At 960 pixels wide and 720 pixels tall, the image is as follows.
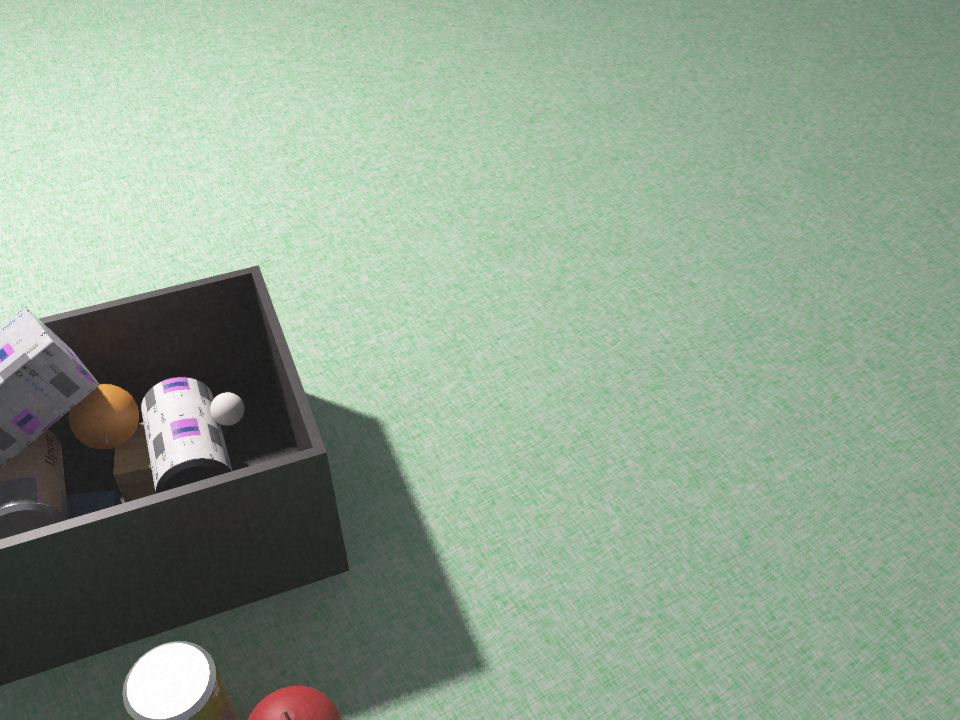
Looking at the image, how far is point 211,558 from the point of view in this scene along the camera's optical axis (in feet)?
2.682

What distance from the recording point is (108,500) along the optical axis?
2.992 feet

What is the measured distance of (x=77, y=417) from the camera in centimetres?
88.7

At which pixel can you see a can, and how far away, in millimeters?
(182, 434), 842 millimeters

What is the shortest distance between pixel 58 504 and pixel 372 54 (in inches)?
40.44

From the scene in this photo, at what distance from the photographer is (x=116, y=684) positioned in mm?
824

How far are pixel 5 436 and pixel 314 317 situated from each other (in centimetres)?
40.1

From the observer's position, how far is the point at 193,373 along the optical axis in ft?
3.299

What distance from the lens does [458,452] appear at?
39.50 inches

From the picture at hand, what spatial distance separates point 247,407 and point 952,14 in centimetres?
142.9

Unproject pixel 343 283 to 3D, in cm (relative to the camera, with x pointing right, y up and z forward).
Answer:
(-16.9, 9.5, 120.1)

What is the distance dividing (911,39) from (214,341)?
1.306 meters

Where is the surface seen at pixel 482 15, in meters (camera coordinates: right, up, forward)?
(0.004, 0.615, 1.729)

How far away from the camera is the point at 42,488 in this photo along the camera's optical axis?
84.6 centimetres

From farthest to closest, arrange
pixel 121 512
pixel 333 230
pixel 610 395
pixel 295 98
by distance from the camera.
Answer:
pixel 295 98 > pixel 333 230 > pixel 610 395 > pixel 121 512

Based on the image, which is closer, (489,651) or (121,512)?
(121,512)

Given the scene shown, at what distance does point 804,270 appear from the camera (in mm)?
1207

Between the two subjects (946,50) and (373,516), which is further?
(946,50)
